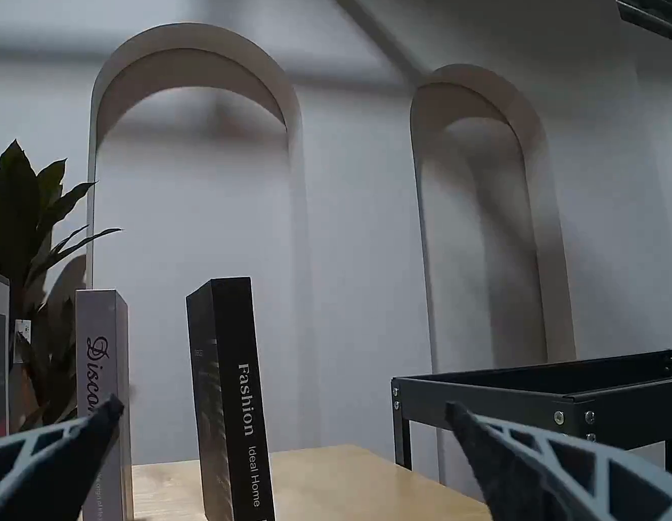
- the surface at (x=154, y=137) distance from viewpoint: 190.9 cm.
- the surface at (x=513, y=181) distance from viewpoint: 256.3 cm.
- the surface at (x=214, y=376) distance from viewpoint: 41.7 cm.
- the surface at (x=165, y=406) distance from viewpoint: 174.1 cm.
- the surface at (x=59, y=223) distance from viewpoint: 153.2 cm.
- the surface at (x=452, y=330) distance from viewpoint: 226.5 cm.
